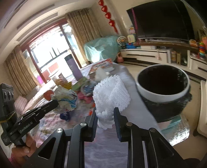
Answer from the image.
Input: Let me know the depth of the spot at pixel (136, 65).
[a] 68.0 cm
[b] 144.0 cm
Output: b
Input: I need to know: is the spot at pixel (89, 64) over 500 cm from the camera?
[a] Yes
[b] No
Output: b
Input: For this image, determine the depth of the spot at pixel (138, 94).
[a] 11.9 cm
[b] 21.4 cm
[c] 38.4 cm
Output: b
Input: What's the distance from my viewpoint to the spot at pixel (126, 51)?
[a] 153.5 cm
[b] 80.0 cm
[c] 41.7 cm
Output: a
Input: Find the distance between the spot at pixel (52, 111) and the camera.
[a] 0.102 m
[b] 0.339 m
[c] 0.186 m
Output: b
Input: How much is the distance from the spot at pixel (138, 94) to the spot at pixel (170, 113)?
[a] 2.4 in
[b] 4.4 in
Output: b
